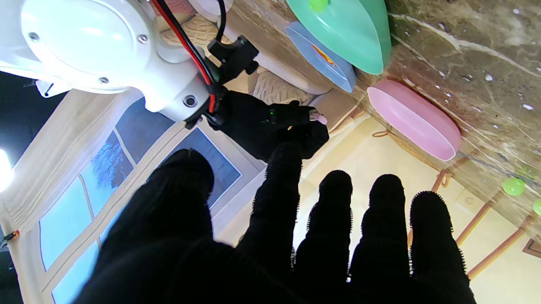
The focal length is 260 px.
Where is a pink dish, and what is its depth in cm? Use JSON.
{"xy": [417, 112], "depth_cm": 26.5}
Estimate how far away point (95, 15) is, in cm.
17.6
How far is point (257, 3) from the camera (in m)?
0.465
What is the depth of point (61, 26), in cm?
17.4
